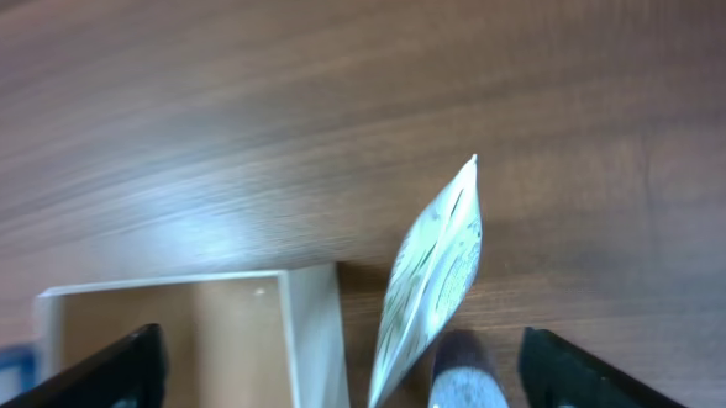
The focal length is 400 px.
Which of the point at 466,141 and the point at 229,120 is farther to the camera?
the point at 229,120

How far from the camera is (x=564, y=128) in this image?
11.86 inches

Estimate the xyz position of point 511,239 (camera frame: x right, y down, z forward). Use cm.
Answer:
(11.1, 2.7, 30.3)

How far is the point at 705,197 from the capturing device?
0.914 feet

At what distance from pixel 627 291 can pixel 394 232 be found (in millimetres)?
169

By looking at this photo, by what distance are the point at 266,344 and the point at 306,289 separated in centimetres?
11.1

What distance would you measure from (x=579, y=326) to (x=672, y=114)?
0.165 meters

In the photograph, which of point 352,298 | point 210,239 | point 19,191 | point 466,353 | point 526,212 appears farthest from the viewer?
point 19,191

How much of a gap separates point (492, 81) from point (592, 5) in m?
0.092

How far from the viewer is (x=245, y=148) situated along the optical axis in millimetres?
357

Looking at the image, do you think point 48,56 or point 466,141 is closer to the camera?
point 466,141

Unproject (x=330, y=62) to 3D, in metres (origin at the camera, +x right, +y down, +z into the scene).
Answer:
(-0.029, -0.124, 0.346)

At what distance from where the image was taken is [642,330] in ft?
0.918

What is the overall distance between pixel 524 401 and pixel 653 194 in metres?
0.174

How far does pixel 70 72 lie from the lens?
1.342 ft

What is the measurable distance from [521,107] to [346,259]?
0.596 feet

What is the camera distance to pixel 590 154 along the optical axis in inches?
11.65

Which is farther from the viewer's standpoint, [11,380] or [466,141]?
[11,380]

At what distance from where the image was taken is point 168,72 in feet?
1.258

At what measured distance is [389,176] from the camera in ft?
1.070

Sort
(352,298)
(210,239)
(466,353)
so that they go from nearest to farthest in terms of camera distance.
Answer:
(466,353), (352,298), (210,239)

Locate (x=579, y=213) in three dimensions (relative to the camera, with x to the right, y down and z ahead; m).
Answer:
(0.158, 0.007, 0.294)

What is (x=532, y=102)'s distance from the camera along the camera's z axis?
1.009ft
